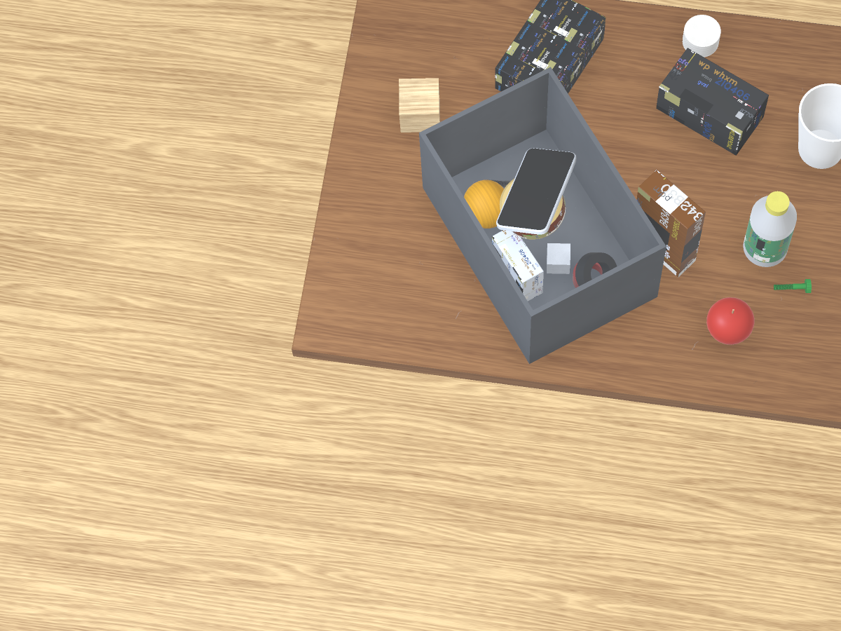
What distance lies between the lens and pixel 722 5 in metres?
4.260

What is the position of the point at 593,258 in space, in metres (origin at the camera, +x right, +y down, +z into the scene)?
(0.232, -0.076, 2.972)

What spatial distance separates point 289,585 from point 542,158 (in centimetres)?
118.7

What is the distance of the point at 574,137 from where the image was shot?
9.839 ft

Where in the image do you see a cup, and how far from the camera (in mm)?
(821, 126), 3095 mm

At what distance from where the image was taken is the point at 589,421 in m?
3.952

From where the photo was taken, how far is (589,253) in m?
2.985

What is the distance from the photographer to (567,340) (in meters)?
2.984

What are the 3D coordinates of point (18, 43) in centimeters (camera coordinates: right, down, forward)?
(-77.4, -52.3, 427.7)

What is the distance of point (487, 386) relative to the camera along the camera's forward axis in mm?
3983

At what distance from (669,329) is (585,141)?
0.279 metres

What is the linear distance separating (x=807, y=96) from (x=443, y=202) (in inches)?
20.24

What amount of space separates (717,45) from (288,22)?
1.326 m

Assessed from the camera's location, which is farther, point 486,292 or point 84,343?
point 84,343

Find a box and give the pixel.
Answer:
[711,101]

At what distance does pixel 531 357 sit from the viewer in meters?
2.971

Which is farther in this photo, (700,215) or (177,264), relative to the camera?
(177,264)

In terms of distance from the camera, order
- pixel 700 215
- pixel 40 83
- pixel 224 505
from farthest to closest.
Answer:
pixel 40 83, pixel 224 505, pixel 700 215

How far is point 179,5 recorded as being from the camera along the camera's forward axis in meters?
4.297
